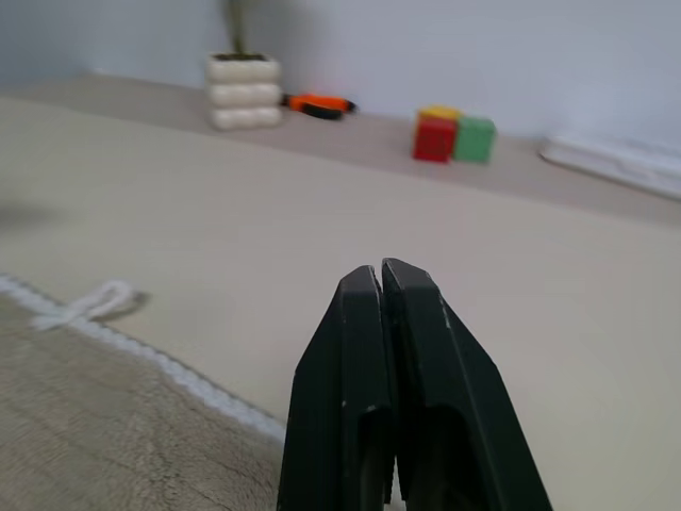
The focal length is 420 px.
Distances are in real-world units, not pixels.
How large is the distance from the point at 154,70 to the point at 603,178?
764 mm

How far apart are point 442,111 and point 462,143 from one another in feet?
0.151

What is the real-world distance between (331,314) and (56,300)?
226 mm

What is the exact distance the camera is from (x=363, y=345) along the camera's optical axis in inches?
2.58

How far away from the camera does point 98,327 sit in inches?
8.74

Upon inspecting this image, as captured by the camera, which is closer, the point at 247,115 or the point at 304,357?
the point at 304,357

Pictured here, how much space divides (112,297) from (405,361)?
225 mm

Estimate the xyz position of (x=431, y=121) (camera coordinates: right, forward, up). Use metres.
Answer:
(0.102, 0.444, 0.141)

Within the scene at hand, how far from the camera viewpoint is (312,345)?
0.072 meters

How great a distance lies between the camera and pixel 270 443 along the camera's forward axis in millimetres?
166

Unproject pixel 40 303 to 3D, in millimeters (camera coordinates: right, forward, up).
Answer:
(-168, 237, -28)

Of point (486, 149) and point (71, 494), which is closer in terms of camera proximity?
point (71, 494)

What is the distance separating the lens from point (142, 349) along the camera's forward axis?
0.209 meters

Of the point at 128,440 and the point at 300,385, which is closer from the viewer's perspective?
the point at 300,385

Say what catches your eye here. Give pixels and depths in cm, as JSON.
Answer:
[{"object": "pale hem", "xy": [180, 374], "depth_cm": 19.6}]

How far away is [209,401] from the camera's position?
183 mm

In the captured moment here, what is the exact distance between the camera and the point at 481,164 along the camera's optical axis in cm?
45.7

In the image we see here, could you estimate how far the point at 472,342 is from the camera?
2.70 inches
